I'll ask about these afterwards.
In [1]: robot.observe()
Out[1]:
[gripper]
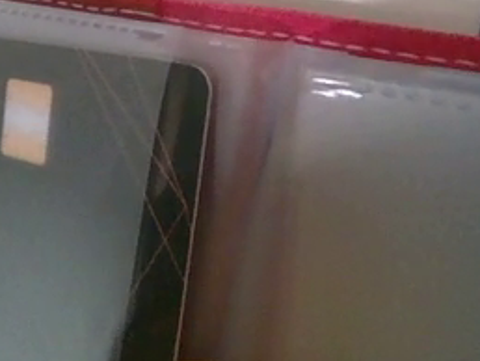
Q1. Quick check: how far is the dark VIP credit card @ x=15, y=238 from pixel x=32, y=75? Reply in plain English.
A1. The vector from the dark VIP credit card @ x=15, y=238 to pixel x=32, y=75 has a length of 2.3 centimeters.

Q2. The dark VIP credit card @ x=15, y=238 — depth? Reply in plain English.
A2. The camera sees the dark VIP credit card @ x=15, y=238 at a depth of 10.2 centimeters.

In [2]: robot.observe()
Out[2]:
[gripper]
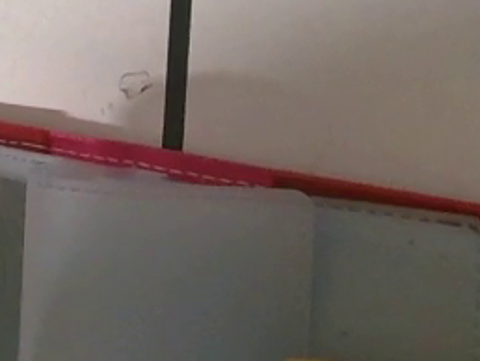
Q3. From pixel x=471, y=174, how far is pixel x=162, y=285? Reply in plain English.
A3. The Euclidean distance from pixel x=471, y=174 to pixel x=162, y=285 measures 3.9 centimeters.

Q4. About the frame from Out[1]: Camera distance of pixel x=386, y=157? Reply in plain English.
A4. The distance from the camera to pixel x=386, y=157 comes out to 8.2 centimeters.

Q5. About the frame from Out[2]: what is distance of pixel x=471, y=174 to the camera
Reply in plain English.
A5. Pixel x=471, y=174 lies at roughly 9.3 centimeters from the camera.

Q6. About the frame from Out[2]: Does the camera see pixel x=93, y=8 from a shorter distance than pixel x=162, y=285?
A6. no

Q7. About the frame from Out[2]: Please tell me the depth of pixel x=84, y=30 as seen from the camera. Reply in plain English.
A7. Looking through the camera, pixel x=84, y=30 is about 12.2 centimeters away.

